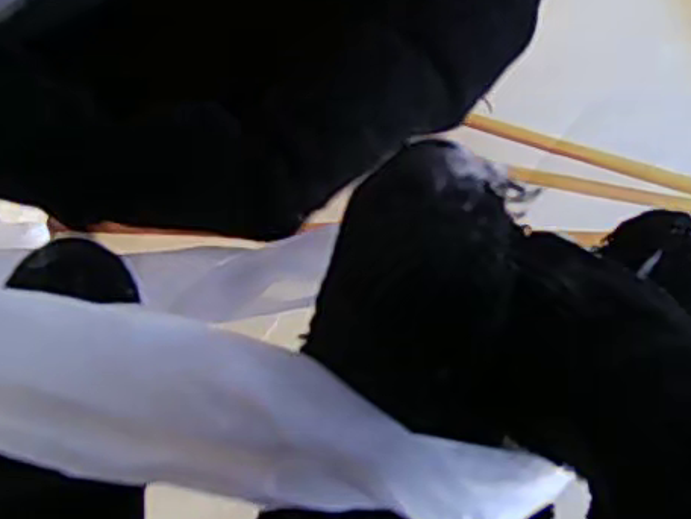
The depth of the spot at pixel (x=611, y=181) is 0.459m.
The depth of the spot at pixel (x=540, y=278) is 0.084m.
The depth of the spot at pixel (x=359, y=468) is 0.089m.
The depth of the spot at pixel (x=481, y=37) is 0.144m.
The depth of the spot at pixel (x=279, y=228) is 0.143m.
